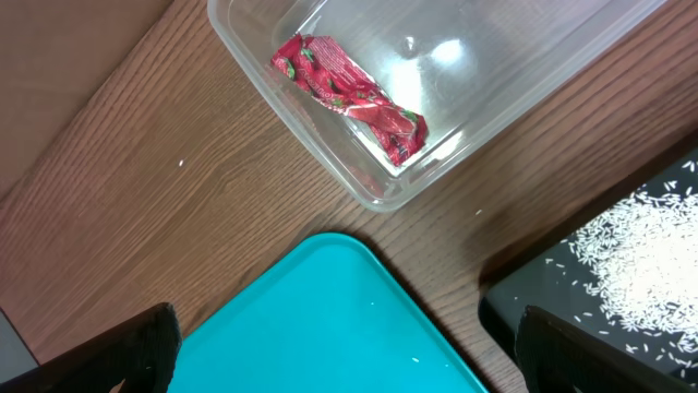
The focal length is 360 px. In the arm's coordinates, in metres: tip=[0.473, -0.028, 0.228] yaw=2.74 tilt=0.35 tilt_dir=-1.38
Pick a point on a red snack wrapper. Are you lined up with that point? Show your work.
Red snack wrapper: pixel (311, 59)
Spot straight below the gripper: (398, 199)
Gap right in the picture ≈ -0.067 m
Gap up in the picture ≈ 0.114 m
Picture right, in the arm's axes = (cos(yaw), sin(yaw)) = (cos(2.74), sin(2.74)) = (-0.920, 0.391)
Picture up, in the arm's axes = (-sin(yaw), cos(yaw)) = (-0.391, -0.920)
Move = gap right * picture right + gap up * picture up = -0.067 * (-0.920, 0.391) + 0.114 * (-0.391, -0.920) = (0.017, -0.131) m
Target = tip + move = (0.473, -0.028) + (0.017, -0.131) = (0.490, -0.159) m
Distance to move = sqrt(0.017^2 + (-0.131)^2) = 0.132 m
Lined up (within 0.02 m)? 0.132 >= 0.02, so no
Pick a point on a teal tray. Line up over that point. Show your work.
Teal tray: pixel (323, 329)
Spot straight below the gripper: (398, 199)
Gap right in the picture ≈ -0.071 m
Gap up in the picture ≈ -0.134 m
Picture right, in the arm's axes = (cos(yaw), sin(yaw)) = (cos(2.74), sin(2.74)) = (-0.920, 0.391)
Picture up, in the arm's axes = (-sin(yaw), cos(yaw)) = (-0.391, -0.920)
Move = gap right * picture right + gap up * picture up = -0.071 * (-0.920, 0.391) + (-0.134) * (-0.391, -0.920) = (0.118, 0.096) m
Target = tip + move = (0.473, -0.028) + (0.118, 0.096) = (0.591, 0.068) m
Distance to move = sqrt(0.118^2 + 0.096^2) = 0.152 m
Lined up before moving (within 0.02 m)? 0.152 >= 0.02, so no
